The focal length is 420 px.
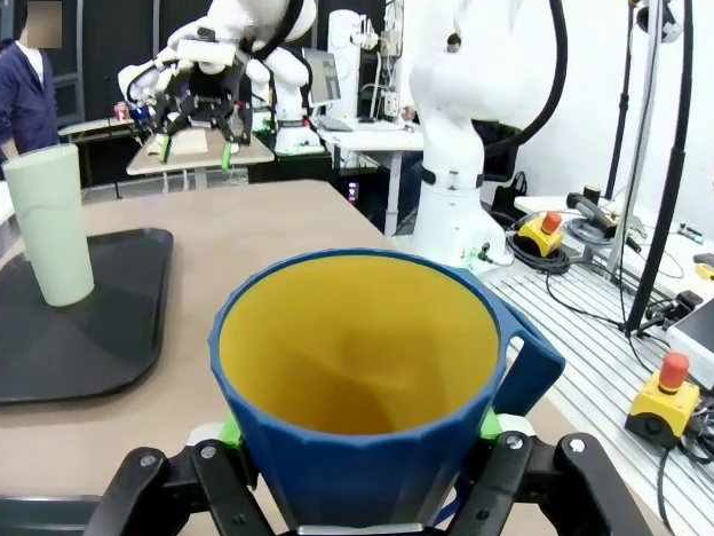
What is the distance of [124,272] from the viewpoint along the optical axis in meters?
0.437

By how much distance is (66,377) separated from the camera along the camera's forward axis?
27.3 centimetres

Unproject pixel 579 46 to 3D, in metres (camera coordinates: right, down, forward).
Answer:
(1.563, -1.564, 2.326)

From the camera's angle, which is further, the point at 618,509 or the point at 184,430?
the point at 184,430

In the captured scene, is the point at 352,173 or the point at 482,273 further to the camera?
the point at 352,173

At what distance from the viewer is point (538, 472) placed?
8.7cm

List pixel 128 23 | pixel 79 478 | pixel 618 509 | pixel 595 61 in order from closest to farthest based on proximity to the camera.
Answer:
pixel 618 509 → pixel 79 478 → pixel 595 61 → pixel 128 23

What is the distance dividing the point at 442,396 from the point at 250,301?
69 millimetres

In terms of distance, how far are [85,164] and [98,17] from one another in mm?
1643

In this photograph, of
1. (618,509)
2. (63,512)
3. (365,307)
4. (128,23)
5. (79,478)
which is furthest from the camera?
(128,23)

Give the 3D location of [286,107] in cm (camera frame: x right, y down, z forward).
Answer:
(-31.0, -70.9, 171.8)

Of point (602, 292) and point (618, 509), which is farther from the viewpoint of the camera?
point (602, 292)

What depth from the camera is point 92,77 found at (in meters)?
3.510

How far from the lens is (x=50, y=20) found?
55.50 inches

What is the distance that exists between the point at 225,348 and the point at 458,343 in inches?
2.62

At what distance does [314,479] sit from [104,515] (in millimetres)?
49

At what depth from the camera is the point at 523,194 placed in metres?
3.247

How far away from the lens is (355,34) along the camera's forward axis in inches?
108.14

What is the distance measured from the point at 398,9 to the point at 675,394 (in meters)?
4.721

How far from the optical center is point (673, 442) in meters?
0.361

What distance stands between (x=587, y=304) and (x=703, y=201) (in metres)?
1.737

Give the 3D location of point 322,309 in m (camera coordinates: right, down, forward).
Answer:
(-0.011, 0.014, 0.135)

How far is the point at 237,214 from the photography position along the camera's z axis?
628 millimetres
